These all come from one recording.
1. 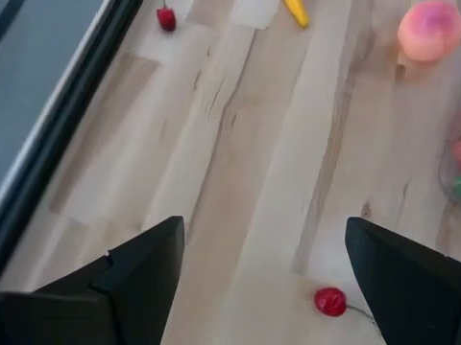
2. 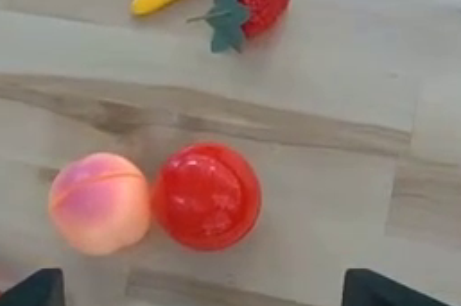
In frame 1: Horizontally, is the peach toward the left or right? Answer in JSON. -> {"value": "right"}
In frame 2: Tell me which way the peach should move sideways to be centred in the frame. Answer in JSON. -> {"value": "right"}
